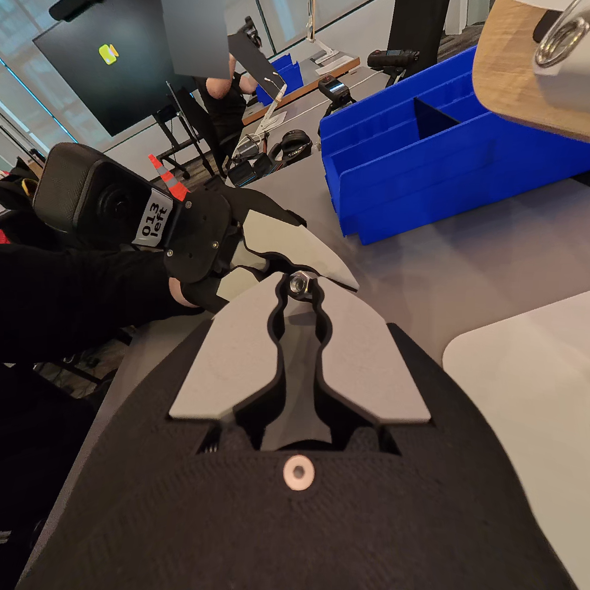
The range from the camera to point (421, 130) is 37 centimetres.
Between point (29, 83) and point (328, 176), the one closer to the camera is point (328, 176).
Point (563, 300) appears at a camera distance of 19 centimetres.
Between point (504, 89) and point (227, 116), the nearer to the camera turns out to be point (504, 89).
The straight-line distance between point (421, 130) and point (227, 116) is 202 centimetres.
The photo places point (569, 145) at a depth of 23 centimetres.
